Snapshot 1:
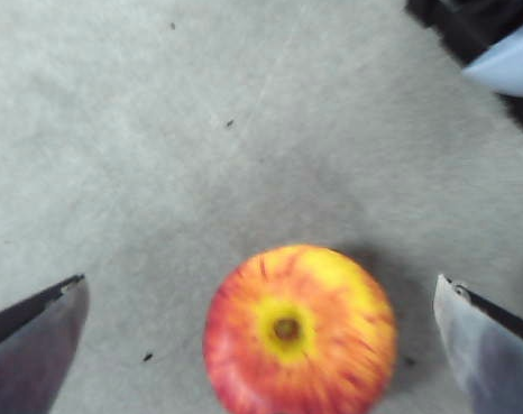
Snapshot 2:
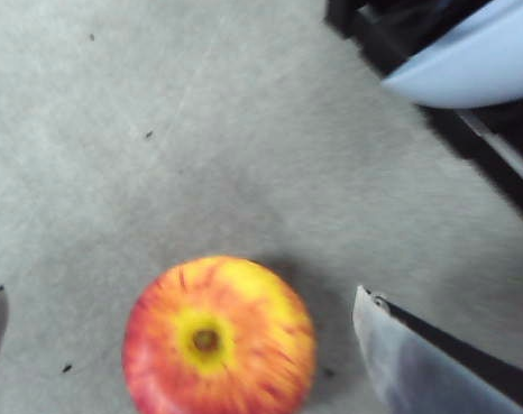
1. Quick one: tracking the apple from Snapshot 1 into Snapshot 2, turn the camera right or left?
left
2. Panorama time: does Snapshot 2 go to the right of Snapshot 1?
yes
